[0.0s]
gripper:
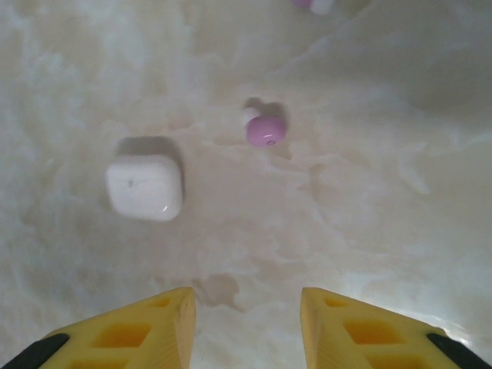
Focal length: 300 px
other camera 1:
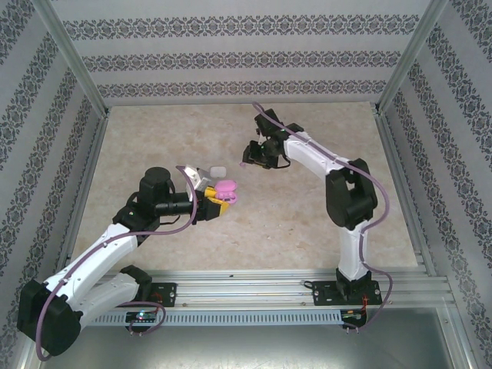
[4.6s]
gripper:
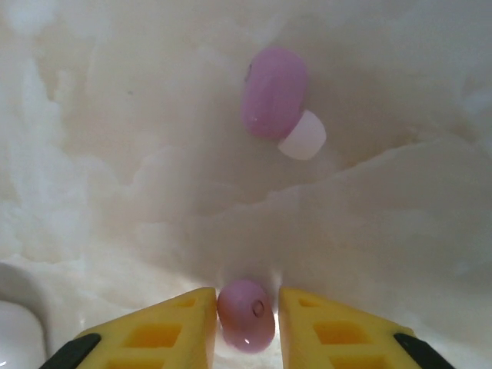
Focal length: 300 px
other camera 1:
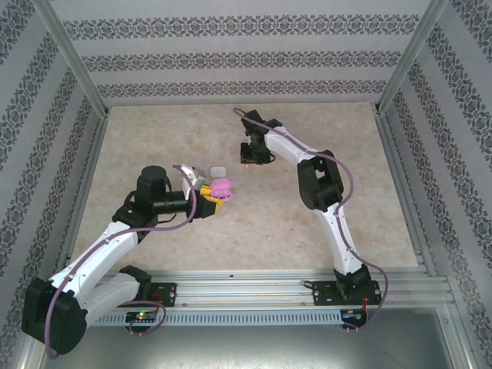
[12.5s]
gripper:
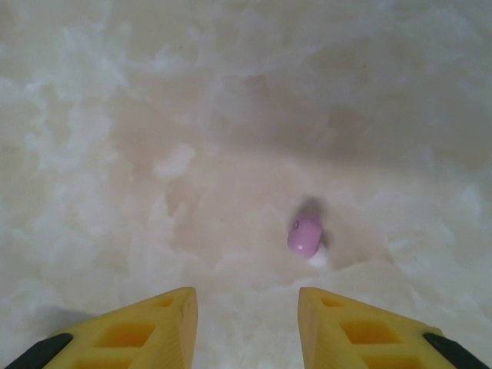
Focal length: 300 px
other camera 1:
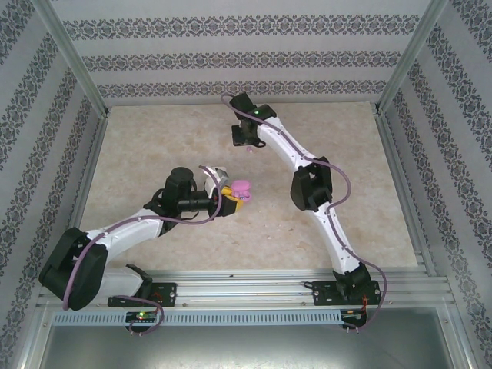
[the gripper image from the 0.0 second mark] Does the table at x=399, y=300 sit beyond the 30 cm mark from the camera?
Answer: No.
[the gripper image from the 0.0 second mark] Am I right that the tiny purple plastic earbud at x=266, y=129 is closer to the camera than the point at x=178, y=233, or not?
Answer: Yes.
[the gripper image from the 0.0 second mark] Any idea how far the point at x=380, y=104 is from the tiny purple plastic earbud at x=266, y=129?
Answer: 5.7 cm.
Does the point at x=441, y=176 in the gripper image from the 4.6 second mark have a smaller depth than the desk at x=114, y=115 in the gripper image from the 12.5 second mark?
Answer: Yes.
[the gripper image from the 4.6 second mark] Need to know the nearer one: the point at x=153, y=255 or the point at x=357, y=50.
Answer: The point at x=357, y=50.
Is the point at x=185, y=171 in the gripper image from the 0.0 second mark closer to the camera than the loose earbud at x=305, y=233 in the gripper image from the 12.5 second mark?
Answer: No.
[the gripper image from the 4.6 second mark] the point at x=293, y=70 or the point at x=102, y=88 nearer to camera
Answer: The point at x=293, y=70.
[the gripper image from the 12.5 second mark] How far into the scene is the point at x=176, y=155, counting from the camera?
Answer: 17.1 cm.
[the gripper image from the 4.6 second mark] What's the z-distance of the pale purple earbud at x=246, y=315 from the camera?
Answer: 8.7 cm.
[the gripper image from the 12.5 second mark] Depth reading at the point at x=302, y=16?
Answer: 16.3 cm.
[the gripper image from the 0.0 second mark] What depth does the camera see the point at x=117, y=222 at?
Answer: 24.5 cm.
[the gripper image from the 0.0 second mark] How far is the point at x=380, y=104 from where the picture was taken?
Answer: 14.5 cm.
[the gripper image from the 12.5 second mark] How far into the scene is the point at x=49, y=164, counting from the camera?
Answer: 17.8 cm.
